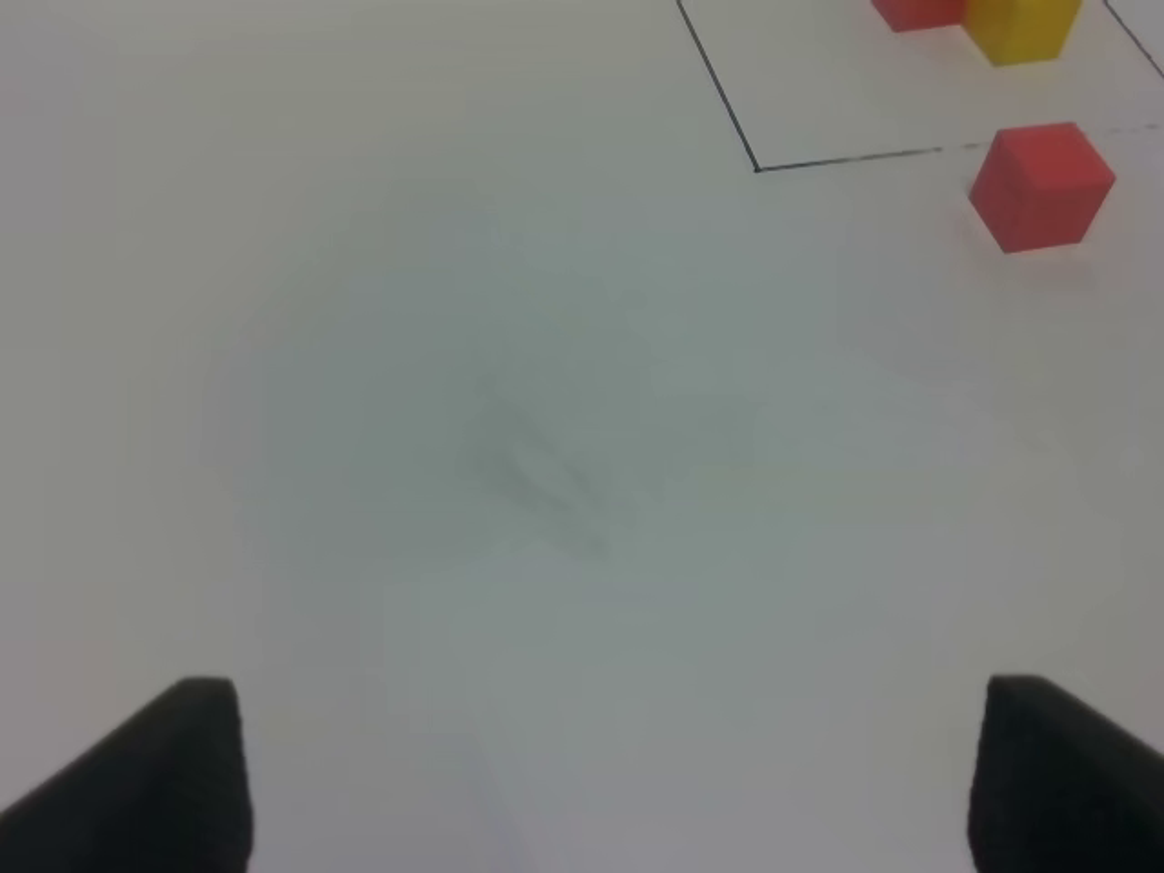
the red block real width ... 5.9 cm
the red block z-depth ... 43.6 cm
